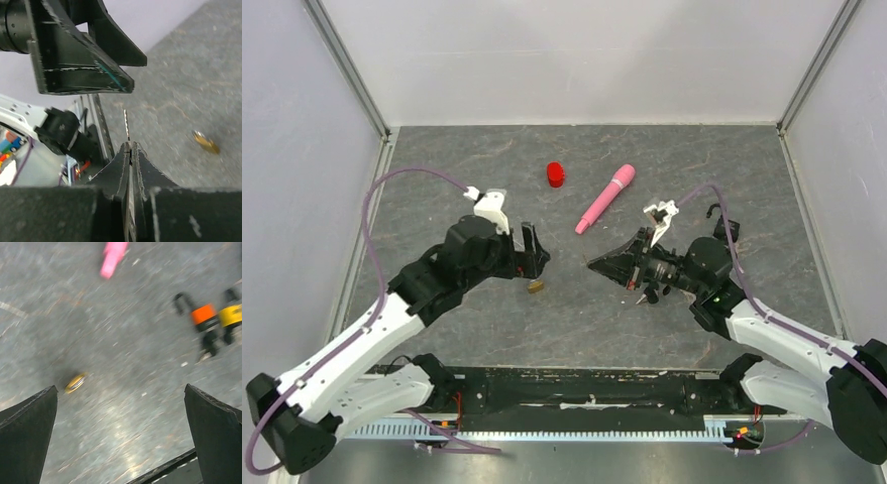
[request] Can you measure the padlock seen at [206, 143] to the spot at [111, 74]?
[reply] About 0.225 m.
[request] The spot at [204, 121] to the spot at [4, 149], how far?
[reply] About 0.819 m.
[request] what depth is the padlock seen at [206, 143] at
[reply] About 0.348 m.
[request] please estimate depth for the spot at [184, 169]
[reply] About 0.370 m.
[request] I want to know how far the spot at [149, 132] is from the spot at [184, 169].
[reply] About 0.129 m.
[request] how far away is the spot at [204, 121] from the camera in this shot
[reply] About 0.399 m.
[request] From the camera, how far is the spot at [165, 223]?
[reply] About 0.030 m.
